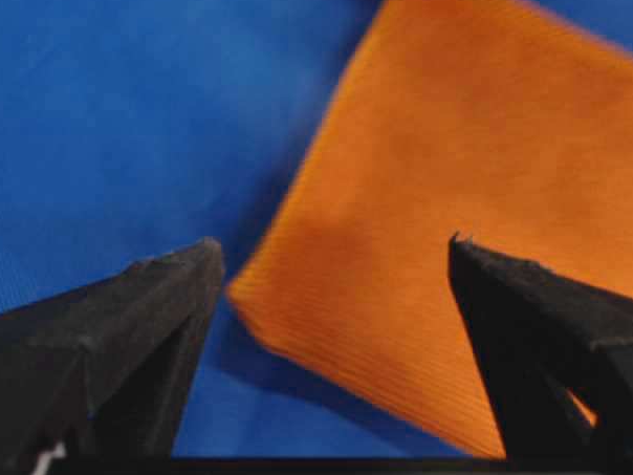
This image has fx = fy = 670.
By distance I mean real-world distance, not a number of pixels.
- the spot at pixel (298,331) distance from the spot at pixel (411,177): 7 centimeters
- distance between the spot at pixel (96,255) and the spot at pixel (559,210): 15 centimeters
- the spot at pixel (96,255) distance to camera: 22 centimeters
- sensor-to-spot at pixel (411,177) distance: 23 centimeters
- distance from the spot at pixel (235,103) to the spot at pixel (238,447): 12 centimeters
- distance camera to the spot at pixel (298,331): 21 centimeters
